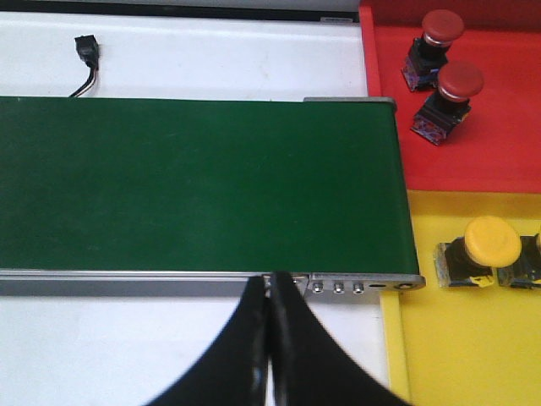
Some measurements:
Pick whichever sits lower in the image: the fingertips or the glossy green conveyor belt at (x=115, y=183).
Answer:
the fingertips
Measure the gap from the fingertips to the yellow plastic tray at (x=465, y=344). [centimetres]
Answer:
27 cm
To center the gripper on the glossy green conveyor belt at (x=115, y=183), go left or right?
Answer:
left
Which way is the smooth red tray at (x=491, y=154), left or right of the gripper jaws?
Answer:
right
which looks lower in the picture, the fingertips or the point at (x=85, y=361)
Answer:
the point at (x=85, y=361)
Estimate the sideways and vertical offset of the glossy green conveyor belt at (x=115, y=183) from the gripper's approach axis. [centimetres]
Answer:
12 cm to the left, 3 cm down
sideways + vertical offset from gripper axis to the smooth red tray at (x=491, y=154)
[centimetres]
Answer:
21 cm to the right, 4 cm down
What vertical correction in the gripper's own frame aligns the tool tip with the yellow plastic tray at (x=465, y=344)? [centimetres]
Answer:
16 cm down
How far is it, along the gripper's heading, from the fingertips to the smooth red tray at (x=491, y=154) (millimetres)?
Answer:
299 mm
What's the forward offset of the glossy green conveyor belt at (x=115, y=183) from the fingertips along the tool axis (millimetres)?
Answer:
198 mm
